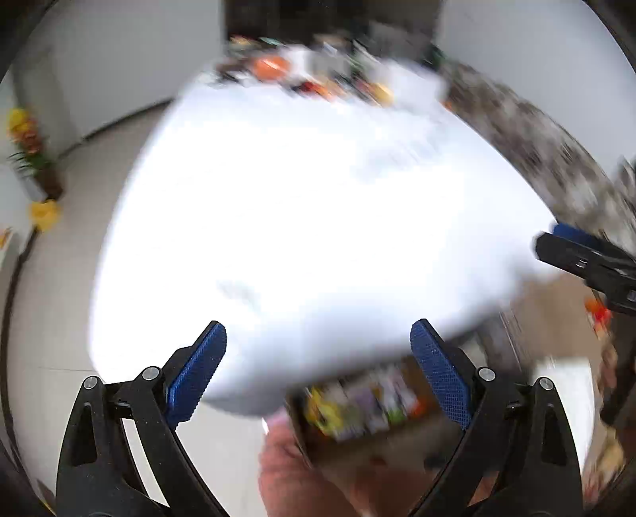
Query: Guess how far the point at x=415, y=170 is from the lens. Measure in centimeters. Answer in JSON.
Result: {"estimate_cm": 35.0}
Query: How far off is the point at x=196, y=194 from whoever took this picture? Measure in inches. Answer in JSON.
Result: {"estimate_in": 11.5}
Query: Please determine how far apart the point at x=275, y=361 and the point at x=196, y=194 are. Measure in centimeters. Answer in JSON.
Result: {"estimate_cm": 23.8}
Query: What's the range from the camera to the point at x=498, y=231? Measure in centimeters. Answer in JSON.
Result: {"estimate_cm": 29.2}
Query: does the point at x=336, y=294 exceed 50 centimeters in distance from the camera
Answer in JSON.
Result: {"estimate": false}
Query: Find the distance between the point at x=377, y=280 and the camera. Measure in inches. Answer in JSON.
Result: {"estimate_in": 9.3}
